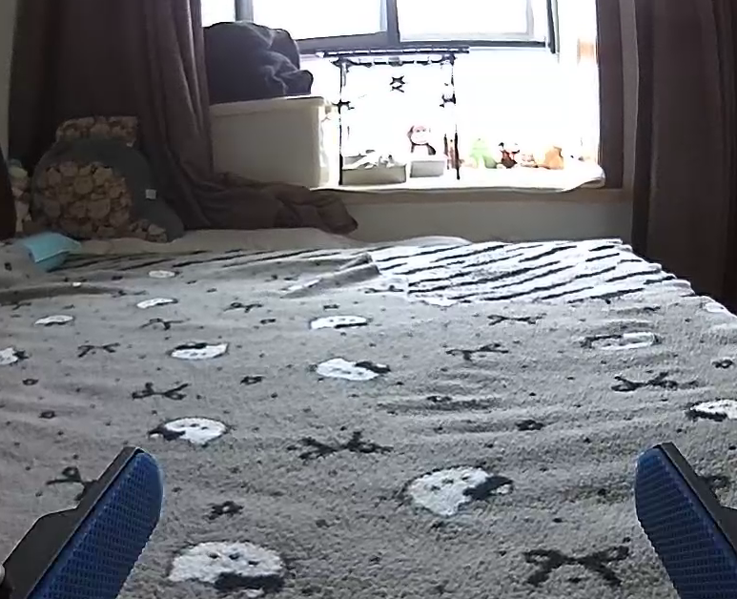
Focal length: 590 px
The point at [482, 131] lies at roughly 246.0 centimetres from the camera.
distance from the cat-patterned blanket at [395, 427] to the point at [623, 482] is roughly 25.0 centimetres
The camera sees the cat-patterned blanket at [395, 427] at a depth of 62.8 centimetres.
